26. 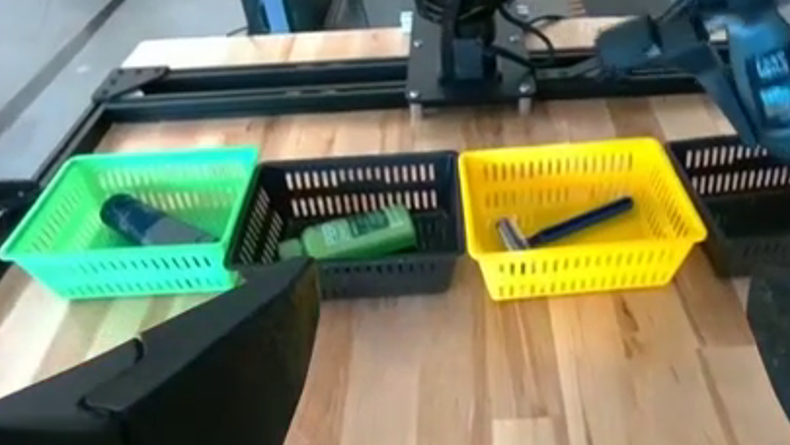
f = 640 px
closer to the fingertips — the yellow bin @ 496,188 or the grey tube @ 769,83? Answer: grey tube
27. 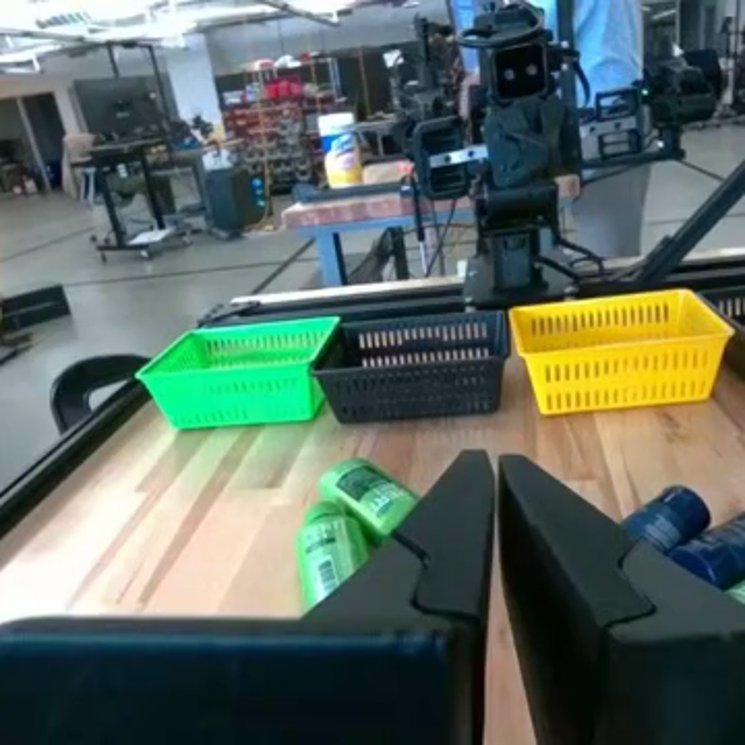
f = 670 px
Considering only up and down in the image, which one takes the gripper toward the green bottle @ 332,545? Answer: down
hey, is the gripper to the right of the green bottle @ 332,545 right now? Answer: yep
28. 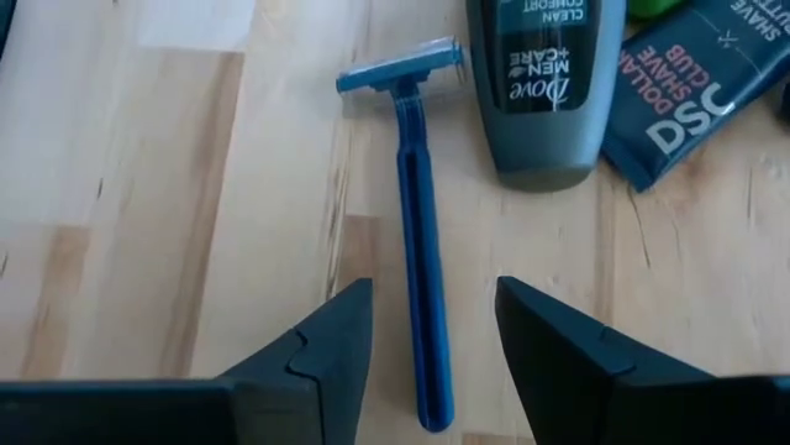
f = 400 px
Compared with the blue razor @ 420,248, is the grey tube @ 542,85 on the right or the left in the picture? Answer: right
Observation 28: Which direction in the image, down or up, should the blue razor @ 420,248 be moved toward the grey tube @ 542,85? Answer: up
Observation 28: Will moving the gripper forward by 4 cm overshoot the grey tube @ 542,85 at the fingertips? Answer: yep
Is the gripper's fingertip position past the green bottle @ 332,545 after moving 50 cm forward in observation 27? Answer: yep
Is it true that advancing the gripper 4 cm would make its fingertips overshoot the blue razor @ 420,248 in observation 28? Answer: yep
